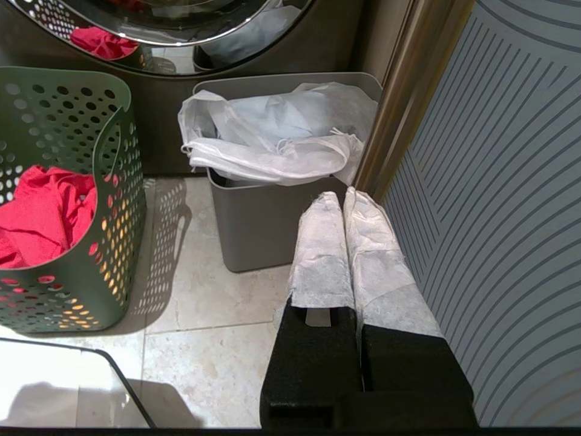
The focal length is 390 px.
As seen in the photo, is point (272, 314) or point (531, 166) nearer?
point (531, 166)

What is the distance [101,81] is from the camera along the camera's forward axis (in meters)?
0.687

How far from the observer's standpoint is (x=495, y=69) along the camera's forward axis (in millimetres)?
301

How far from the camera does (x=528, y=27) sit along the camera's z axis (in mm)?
269

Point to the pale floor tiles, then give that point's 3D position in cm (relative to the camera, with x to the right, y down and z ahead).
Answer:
[193, 315], at (-18.7, 18.7, 76.3)

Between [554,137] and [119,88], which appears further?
[119,88]

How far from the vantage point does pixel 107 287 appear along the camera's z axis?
0.630 m

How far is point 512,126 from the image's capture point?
0.939 feet

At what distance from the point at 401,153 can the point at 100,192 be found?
1.323 ft

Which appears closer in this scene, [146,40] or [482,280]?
[482,280]

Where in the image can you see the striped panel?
(557, 181)

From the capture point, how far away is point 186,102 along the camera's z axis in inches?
23.99

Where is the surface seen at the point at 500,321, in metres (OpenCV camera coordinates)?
(0.171, 0.085, 0.309)

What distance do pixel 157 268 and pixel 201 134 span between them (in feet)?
1.069

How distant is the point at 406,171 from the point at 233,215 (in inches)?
11.84

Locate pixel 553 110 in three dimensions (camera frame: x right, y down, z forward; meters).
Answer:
(0.175, -0.072, 0.249)

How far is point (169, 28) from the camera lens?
0.655 meters

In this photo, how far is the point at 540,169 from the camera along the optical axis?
0.860ft

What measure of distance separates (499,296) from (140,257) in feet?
2.315
